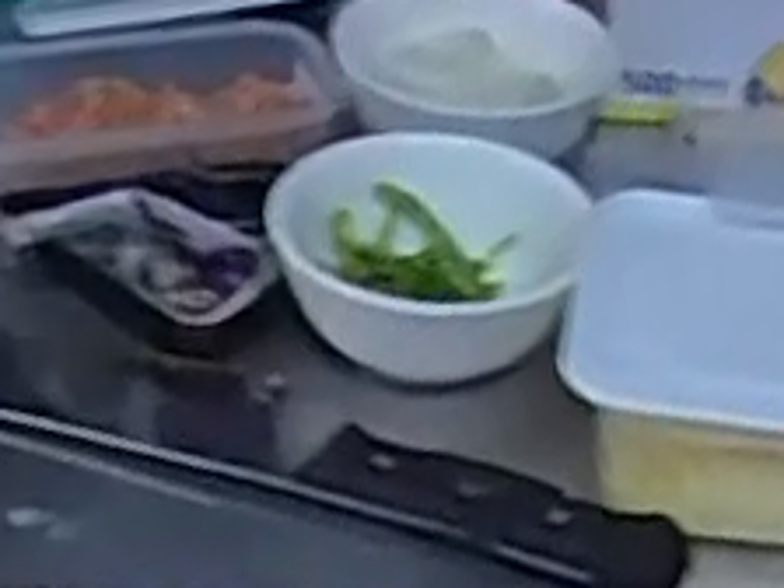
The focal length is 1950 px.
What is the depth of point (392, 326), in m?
0.694
